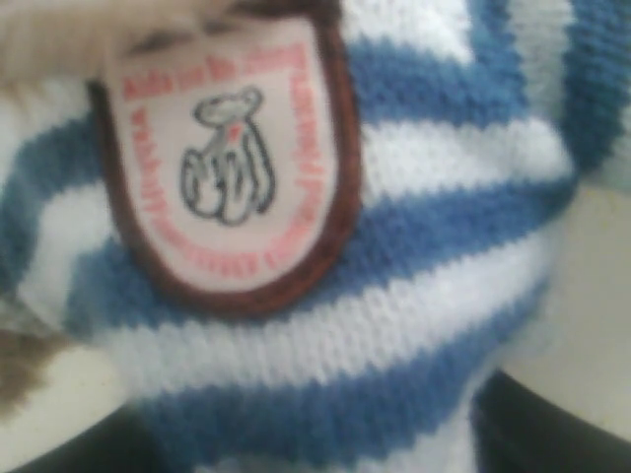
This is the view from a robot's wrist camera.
Question: Distance between the surface at x=613, y=415 and the surface at x=58, y=433 please
Answer in a sentence.
Answer: From the surface at x=613, y=415 to the surface at x=58, y=433 it is 246 mm.

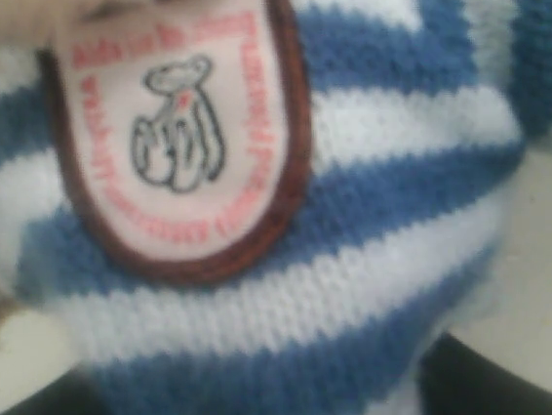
Question: Distance between the surface at x=539, y=235 and the surface at x=538, y=202 please
Answer in a sentence.
Answer: From the surface at x=539, y=235 to the surface at x=538, y=202 it is 12 mm.

